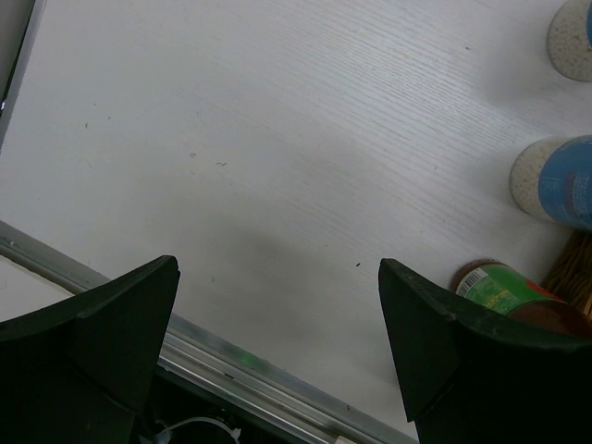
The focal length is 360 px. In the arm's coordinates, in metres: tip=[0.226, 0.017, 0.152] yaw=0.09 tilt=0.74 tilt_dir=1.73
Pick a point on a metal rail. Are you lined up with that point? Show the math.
Metal rail: pixel (241, 361)
Where the gripper would land if it went straight down: (295, 219)
Error right in the picture ≈ -0.050 m
Error up in the picture ≈ -0.132 m
Picture right, in the arm's axes = (cos(yaw), sin(yaw)) = (cos(0.09), sin(0.09)) = (0.996, 0.090)
Picture up, in the arm's axes = (-sin(yaw), cos(yaw)) = (-0.090, 0.996)
Move = error right × picture right + error up × picture up = -0.050 × (0.996, 0.090) + (-0.132) × (-0.090, 0.996) = (-0.038, -0.136) m
New position = tip + move = (0.226, 0.017) + (-0.038, -0.136) = (0.188, -0.119) m
Distance to move = √((-0.038)² + (-0.136)²) = 0.141 m
Lined up (within 0.02 m)? 0.141 ≥ 0.02, so no
